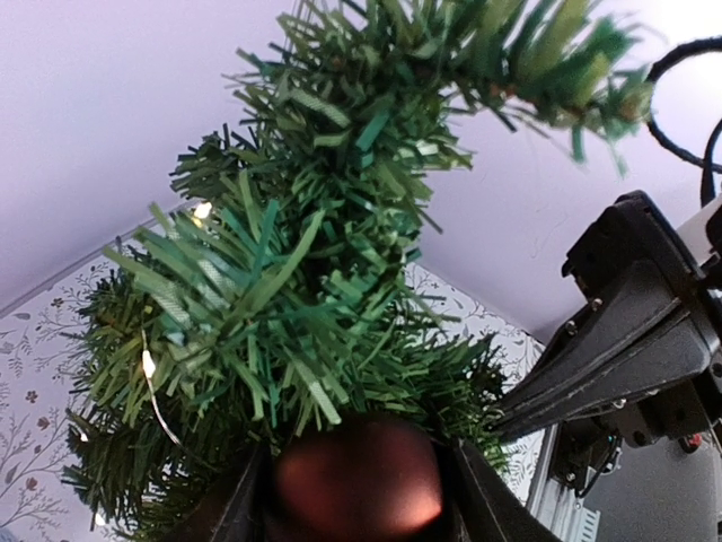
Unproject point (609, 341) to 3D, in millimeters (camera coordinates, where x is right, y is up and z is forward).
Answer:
(81, -24, 103)

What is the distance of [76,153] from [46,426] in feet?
1.14

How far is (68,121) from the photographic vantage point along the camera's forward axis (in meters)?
0.37

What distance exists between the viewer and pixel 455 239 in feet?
2.29

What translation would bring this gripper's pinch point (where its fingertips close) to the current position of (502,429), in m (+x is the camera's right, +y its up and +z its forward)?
(0.044, 0.001, 0.012)

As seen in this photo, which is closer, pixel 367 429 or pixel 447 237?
pixel 367 429

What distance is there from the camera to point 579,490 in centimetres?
42.5

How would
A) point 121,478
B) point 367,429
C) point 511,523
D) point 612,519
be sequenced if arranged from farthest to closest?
1. point 612,519
2. point 121,478
3. point 367,429
4. point 511,523

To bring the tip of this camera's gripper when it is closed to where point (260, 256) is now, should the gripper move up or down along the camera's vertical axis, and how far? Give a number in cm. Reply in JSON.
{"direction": "up", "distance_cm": 5.3}

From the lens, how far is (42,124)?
338mm

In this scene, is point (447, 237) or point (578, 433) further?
point (447, 237)

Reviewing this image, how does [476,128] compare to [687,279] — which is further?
[476,128]

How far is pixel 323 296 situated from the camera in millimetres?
70

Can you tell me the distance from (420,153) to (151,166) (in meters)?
0.61

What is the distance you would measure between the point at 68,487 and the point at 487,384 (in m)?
0.43

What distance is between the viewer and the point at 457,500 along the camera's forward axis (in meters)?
0.08

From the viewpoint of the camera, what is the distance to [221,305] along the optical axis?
0.06 metres

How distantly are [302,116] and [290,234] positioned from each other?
23 millimetres

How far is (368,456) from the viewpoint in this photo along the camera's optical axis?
7.2cm

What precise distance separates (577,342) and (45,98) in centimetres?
54.1

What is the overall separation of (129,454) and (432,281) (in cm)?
61.8

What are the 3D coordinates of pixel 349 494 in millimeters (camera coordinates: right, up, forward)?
(-2, -44, 66)

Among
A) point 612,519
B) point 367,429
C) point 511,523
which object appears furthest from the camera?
point 612,519

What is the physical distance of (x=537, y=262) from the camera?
2.122ft

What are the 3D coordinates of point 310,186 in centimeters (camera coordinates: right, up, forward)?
(-0.9, 1.5, 7.1)

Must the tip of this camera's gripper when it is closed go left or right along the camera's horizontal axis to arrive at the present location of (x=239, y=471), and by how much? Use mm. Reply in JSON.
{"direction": "left", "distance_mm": 27}

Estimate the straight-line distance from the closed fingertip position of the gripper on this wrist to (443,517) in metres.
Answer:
0.03
